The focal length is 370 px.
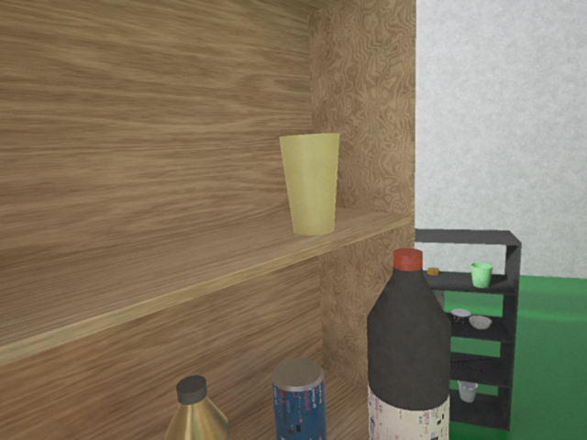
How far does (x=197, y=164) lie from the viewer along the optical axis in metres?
0.471

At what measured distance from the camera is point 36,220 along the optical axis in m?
0.359

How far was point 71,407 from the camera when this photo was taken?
0.398 m

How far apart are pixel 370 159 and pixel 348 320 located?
0.905 feet

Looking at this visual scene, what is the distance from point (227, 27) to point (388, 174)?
0.294 meters

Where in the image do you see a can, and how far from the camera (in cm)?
(299, 401), 47.4 cm

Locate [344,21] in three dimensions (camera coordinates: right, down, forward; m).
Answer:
(0.073, -0.286, 0.527)

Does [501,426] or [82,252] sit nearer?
[82,252]

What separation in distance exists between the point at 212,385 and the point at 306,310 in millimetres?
201

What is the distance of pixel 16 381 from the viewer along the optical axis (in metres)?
0.361

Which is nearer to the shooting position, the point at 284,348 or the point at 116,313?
the point at 116,313

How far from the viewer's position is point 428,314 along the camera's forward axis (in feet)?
1.201

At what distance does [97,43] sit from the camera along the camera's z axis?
0.379m

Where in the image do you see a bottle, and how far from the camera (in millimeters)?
(408, 357), 362 millimeters

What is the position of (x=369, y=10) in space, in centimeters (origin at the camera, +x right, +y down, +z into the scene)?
(10.3, -28.4, 49.5)

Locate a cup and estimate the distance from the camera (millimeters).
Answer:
[311,181], 403 millimeters

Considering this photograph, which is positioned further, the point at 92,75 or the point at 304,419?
the point at 304,419

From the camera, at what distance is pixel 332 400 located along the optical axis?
60.7cm

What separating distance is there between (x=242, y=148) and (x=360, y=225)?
7.85 inches

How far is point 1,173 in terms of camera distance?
33.7cm
